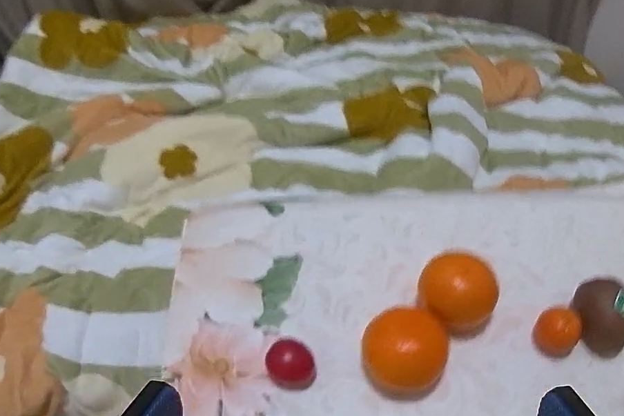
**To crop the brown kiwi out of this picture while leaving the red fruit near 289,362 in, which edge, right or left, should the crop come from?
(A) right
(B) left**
(A) right

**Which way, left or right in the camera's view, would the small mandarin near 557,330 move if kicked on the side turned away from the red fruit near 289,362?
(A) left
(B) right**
(A) left

